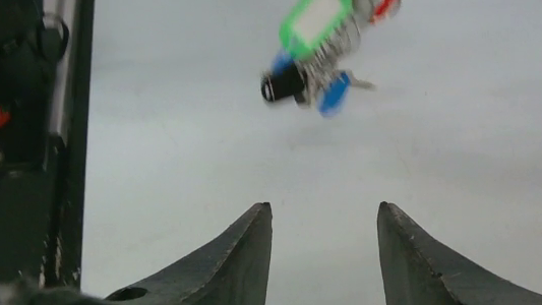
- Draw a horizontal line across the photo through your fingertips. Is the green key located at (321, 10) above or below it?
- above
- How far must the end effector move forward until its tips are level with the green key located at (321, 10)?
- 12 centimetres
